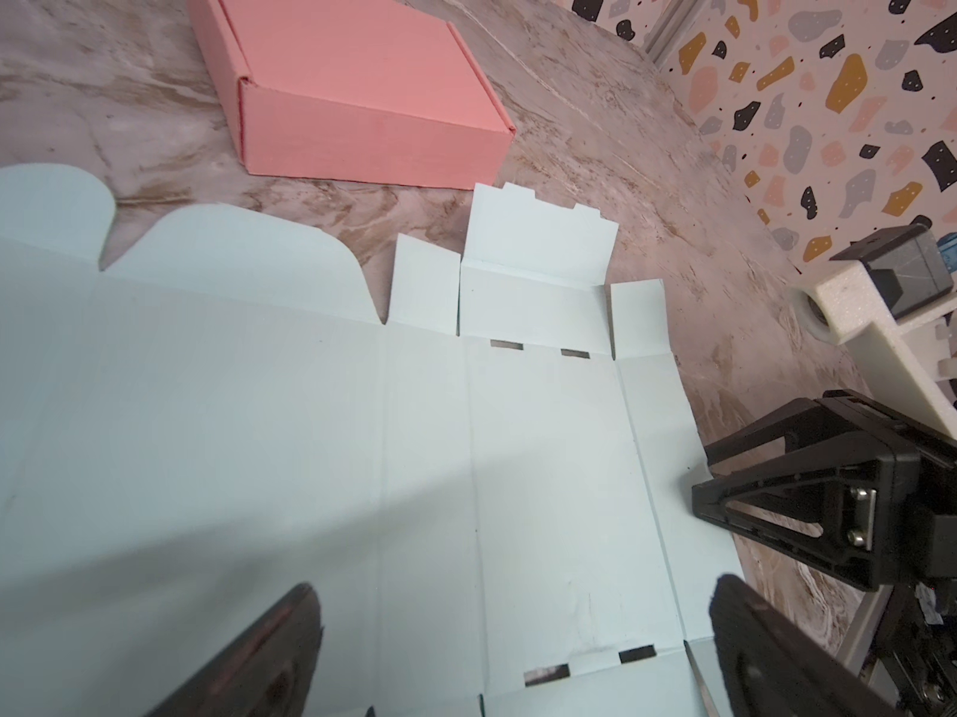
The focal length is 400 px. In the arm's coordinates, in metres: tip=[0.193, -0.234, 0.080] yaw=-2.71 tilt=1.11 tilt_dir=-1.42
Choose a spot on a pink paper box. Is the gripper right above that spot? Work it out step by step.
Pink paper box: at (356, 93)
Spot straight below the gripper: (413, 628)
Gap right in the picture ≈ -0.071 m
Gap up in the picture ≈ 0.208 m
Picture right, in the arm's axes = (cos(yaw), sin(yaw)) = (cos(-2.71), sin(-2.71)) = (-0.908, -0.418)
Picture up, in the arm's axes = (-sin(yaw), cos(yaw)) = (0.418, -0.908)
Move = gap right * picture right + gap up * picture up = -0.071 * (-0.908, -0.418) + 0.208 * (0.418, -0.908) = (0.151, -0.159) m
Goal = tip + move = (0.193, -0.234) + (0.151, -0.159) = (0.344, -0.393) m
Distance to move = sqrt(0.151^2 + (-0.159)^2) = 0.219 m
Lined up (within 0.02 m)? 0.219 >= 0.02, so no
